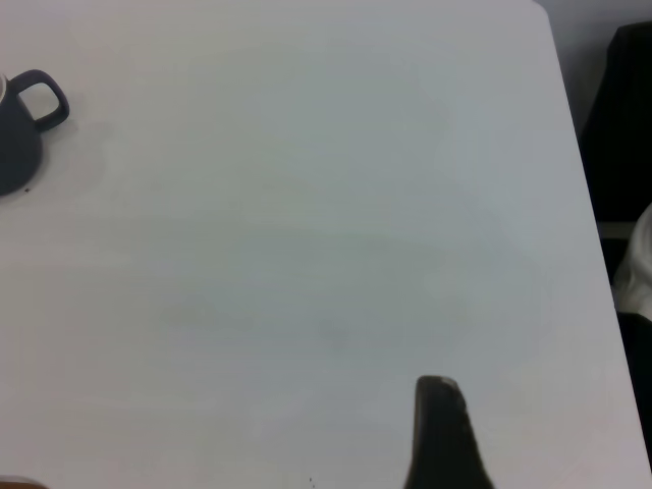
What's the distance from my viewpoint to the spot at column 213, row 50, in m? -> 0.647 metres
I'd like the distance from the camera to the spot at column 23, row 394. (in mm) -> 457 millimetres
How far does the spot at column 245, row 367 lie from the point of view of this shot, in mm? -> 476 millimetres
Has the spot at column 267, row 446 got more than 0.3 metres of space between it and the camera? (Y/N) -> Y
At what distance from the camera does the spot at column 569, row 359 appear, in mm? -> 493 millimetres
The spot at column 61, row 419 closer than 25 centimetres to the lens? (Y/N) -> N
